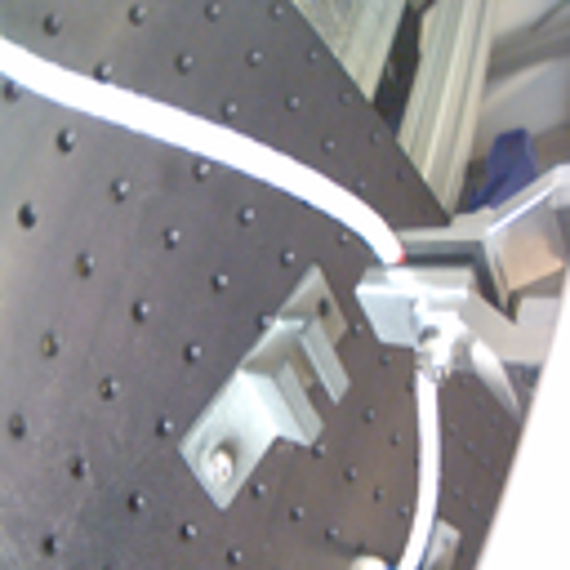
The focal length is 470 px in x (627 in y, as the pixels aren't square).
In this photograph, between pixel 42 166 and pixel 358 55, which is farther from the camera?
pixel 358 55

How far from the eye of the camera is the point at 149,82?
0.568 feet

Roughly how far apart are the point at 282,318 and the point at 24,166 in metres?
0.113

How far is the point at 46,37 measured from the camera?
0.150m

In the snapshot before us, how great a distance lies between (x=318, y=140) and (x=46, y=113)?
12.5 centimetres

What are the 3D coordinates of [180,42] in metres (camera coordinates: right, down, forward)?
(-0.042, -0.075, 0.181)

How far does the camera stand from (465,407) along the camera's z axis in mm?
287

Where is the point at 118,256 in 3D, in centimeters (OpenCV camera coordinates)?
(-6.0, -0.8, 16.5)

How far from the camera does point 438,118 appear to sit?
0.994 ft

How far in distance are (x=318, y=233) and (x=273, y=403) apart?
0.068m

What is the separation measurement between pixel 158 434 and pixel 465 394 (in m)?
0.203

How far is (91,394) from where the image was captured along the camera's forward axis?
0.157 meters

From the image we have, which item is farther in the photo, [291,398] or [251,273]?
[251,273]

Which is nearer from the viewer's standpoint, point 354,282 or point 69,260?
point 69,260

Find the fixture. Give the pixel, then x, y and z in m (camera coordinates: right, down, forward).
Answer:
[287, 385], at (0.002, 0.028, 0.172)

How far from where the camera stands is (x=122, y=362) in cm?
16.4

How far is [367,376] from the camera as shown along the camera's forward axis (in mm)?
235

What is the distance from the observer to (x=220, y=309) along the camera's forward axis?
18.8 cm
